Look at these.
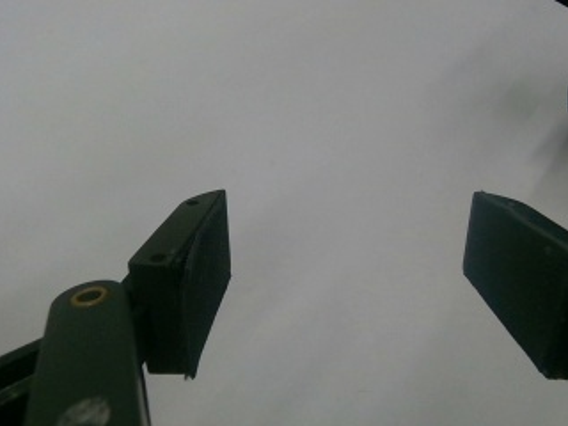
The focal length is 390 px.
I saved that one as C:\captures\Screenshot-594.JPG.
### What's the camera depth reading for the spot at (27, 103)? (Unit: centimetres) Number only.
23.8

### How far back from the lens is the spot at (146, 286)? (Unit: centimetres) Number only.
7.1

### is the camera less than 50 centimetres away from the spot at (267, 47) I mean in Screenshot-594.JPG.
yes

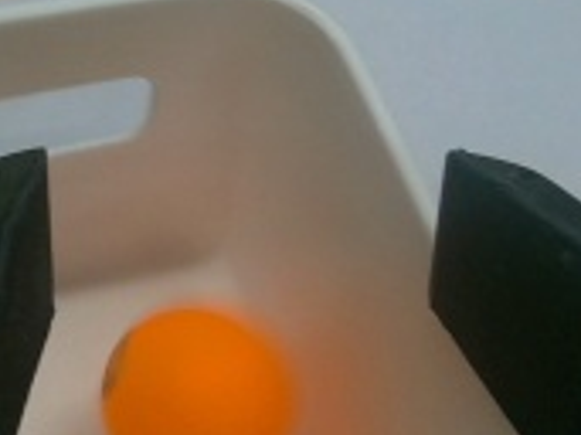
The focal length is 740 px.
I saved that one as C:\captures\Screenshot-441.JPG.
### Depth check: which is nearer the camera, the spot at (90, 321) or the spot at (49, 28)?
spot at (49, 28)

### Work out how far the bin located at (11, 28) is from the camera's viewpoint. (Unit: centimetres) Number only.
11.9

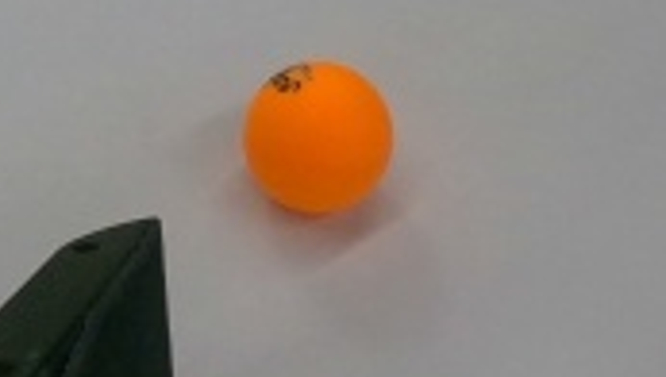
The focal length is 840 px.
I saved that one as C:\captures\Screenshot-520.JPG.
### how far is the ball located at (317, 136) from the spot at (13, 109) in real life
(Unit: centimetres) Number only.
9.7

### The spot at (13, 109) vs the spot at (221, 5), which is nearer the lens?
spot at (13, 109)

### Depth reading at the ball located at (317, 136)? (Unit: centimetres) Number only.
21.3

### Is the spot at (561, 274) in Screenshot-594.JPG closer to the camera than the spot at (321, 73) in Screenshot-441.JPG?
yes

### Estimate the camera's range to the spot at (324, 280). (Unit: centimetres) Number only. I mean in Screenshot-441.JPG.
15.9

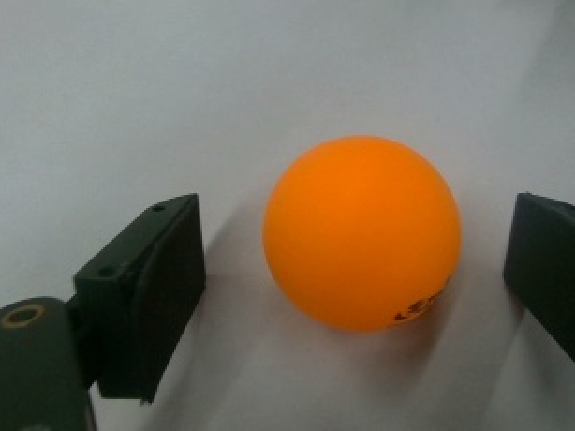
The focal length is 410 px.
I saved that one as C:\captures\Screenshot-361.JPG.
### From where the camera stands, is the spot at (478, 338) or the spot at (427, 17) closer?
spot at (478, 338)

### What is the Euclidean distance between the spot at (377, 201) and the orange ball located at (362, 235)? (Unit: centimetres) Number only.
0.6

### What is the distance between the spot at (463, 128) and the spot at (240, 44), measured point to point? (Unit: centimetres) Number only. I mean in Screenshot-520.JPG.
7.7

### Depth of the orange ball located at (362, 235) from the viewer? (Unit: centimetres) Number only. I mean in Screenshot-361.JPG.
6.7

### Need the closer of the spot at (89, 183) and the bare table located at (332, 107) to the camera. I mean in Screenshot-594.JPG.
spot at (89, 183)

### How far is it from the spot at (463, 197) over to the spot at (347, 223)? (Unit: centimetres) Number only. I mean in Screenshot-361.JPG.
5.7

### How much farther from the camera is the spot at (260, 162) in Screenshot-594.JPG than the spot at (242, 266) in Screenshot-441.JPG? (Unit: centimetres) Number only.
3.7

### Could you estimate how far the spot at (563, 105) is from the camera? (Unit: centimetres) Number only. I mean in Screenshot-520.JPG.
27.6

